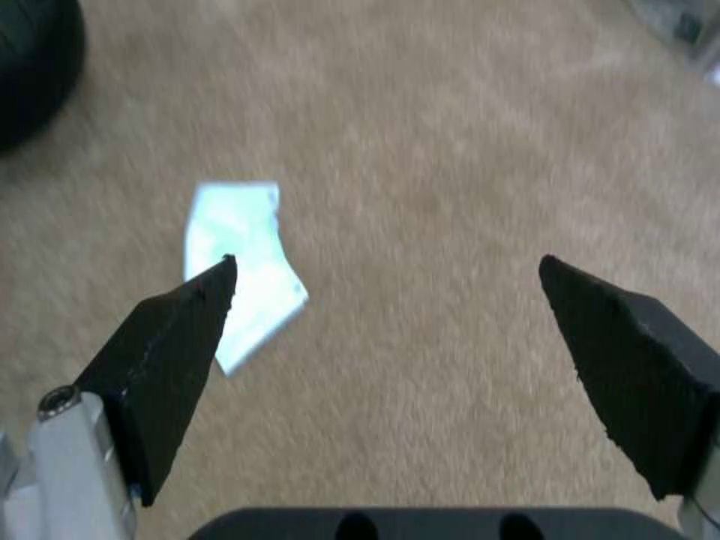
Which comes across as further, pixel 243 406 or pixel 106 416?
pixel 243 406

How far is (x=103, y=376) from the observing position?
0.238ft

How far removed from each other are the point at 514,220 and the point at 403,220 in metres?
0.138

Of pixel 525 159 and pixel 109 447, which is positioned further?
pixel 525 159

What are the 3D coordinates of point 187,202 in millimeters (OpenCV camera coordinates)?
(-176, -50, 369)

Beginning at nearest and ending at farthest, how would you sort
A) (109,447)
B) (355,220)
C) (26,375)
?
(109,447)
(26,375)
(355,220)

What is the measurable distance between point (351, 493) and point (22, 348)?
27.3 cm

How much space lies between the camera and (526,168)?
0.473 metres

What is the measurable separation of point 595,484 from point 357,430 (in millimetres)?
212

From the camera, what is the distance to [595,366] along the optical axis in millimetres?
96

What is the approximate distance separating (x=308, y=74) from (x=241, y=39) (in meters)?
0.097

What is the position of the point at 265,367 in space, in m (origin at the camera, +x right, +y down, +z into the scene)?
(-0.082, 0.064, 0.311)

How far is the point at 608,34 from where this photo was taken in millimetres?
658

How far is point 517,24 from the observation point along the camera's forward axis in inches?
24.12

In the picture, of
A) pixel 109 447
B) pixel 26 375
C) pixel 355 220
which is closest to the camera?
pixel 109 447

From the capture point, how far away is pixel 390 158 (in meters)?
0.442

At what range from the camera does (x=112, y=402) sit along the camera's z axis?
6.8cm

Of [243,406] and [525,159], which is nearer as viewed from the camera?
[243,406]

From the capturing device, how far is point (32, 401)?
0.270 m

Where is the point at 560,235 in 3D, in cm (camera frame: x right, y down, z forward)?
(23.8, -2.9, 43.3)

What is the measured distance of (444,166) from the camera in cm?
45.1

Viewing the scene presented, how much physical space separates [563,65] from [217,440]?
0.640 metres

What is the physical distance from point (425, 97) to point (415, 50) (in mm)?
74
